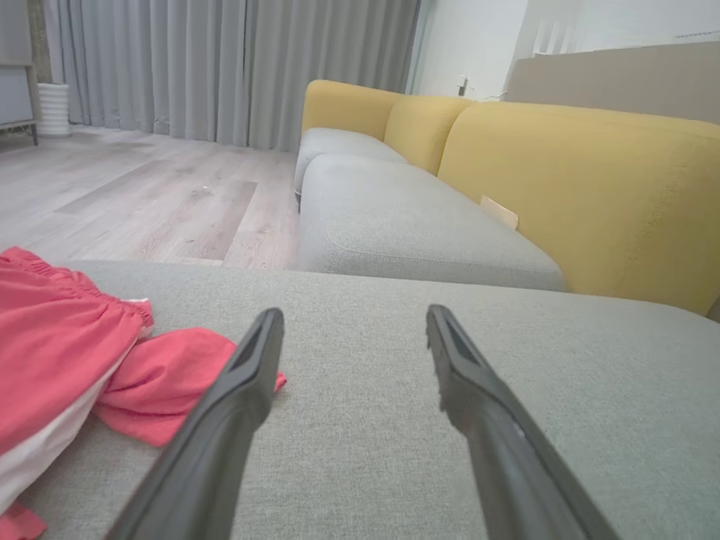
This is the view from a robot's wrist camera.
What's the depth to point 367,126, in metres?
2.85 metres
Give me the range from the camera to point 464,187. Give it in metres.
1.46 metres
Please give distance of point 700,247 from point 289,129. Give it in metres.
3.53 metres
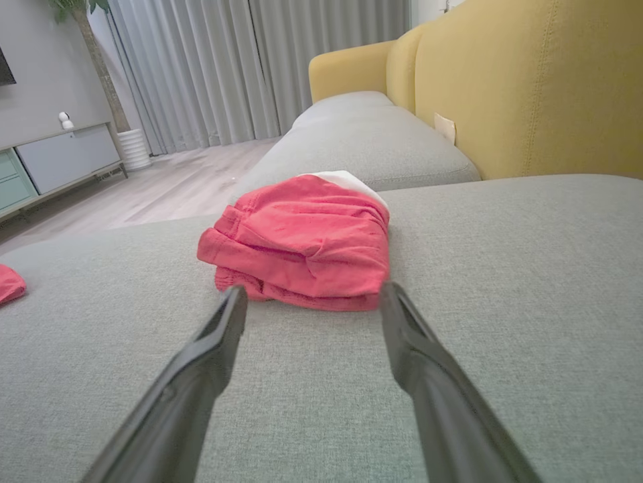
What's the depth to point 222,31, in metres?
3.47 metres
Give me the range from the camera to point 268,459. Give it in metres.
0.17 metres
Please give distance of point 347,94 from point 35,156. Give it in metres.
2.22 metres
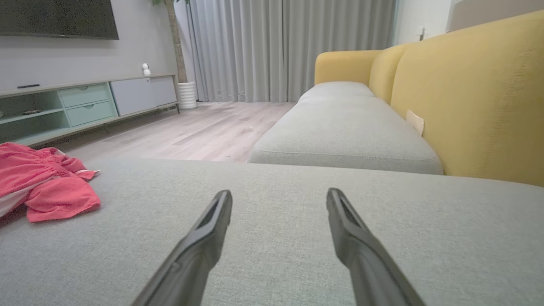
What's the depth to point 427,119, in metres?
0.84 metres
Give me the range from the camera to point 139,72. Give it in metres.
3.06 metres
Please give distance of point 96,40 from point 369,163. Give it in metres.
3.02 metres
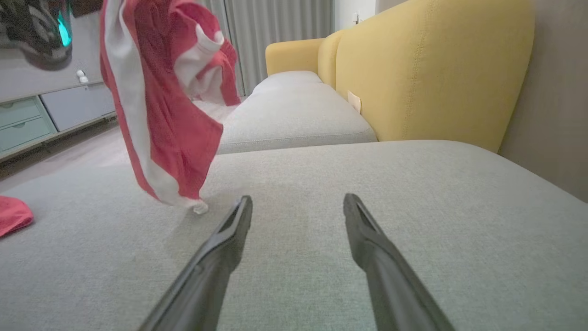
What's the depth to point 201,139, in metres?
0.25 metres
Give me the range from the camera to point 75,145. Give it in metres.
2.07 metres
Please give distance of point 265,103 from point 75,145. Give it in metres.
2.24 metres
